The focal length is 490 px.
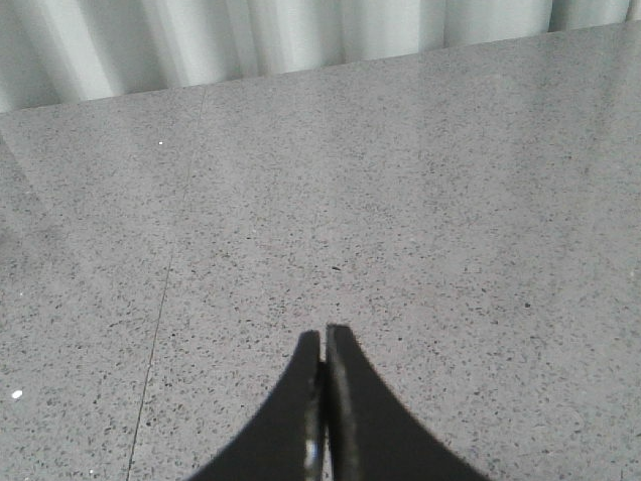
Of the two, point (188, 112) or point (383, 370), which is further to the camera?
point (188, 112)

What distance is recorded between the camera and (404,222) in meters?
0.390

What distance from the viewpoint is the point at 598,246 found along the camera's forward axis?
1.133ft

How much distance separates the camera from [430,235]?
0.373m

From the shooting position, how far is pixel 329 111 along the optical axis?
552 millimetres

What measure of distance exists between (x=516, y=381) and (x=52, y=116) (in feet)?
1.977

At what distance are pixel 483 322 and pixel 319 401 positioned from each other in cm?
24.3

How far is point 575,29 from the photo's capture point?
2.140 ft

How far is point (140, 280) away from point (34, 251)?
111 millimetres

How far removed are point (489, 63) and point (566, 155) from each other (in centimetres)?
22.2

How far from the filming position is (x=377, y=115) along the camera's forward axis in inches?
20.92

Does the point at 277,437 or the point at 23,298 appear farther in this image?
the point at 23,298

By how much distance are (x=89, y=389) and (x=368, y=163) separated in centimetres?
29.1

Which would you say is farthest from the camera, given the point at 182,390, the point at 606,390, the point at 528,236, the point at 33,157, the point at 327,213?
the point at 33,157

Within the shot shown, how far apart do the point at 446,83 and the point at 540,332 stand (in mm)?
366

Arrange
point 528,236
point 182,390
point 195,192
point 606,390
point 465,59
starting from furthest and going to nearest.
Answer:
point 465,59 > point 195,192 > point 528,236 > point 182,390 > point 606,390

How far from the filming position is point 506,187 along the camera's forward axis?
1.342 feet

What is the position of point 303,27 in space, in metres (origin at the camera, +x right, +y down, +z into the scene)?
(-0.021, -0.267, 0.617)

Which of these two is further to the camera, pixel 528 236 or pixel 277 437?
pixel 528 236

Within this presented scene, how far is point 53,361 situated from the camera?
1.057 feet

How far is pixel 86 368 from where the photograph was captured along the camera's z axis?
31.5 cm

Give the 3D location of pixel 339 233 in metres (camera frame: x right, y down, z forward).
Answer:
(0.015, -0.006, 0.388)

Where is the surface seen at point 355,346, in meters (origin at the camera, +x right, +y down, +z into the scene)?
(0.007, 0.022, 0.104)
